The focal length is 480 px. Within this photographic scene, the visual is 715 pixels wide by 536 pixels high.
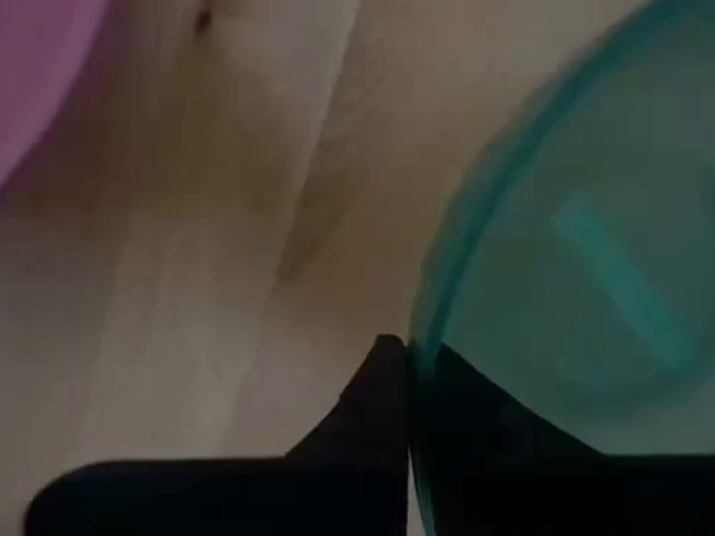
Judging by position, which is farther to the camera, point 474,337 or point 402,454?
point 474,337

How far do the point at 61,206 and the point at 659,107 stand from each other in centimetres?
15.7

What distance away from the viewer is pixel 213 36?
13.3cm

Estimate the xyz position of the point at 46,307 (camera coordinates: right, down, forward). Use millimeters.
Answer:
(-88, 11, 137)

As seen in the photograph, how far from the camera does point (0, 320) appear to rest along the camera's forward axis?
0.445 ft

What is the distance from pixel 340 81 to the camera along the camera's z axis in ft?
0.46

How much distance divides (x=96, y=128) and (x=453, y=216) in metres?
0.11

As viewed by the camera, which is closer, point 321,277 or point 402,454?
point 402,454

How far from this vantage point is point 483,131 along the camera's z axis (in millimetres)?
153

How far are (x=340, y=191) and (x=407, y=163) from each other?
23mm

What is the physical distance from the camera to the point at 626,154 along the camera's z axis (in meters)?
0.12

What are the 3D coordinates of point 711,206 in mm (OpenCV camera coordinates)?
(96, -17, 127)

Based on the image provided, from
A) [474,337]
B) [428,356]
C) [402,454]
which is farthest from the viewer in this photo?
[474,337]

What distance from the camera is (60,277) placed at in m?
0.14

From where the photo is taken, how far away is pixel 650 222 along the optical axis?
12.7 centimetres

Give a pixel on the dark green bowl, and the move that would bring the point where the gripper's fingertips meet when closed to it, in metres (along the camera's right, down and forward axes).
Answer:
(605, 268), offset (0.055, -0.020, 0.020)

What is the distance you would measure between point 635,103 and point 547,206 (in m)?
0.03

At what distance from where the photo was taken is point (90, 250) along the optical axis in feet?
0.45
